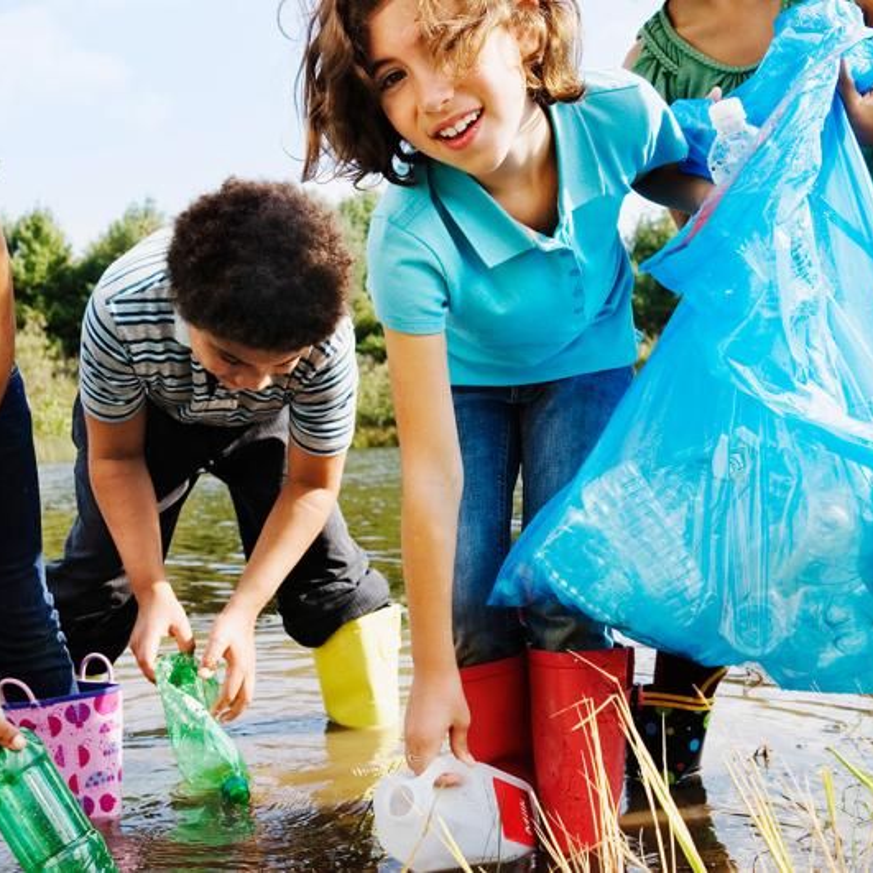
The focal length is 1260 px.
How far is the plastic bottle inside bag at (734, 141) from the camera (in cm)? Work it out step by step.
Opposite edges: (727, 97), (726, 185)
Real size ≈ 16.8 cm
Apparent size = sqrt((727 - 726)^2 + (185 - 97)^2) = 88 px
Depth = focal length * real size / apparent size = 1260 * 16.8 / 88 = 240.5 cm
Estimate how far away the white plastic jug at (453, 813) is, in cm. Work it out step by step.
Opposite edges: (373, 813), (532, 813)
Real size ≈ 29.6 cm
Apparent size = 532 - 373 = 159 px
Depth = focal length * real size / apparent size = 1260 * 29.6 / 159 = 234.6 cm
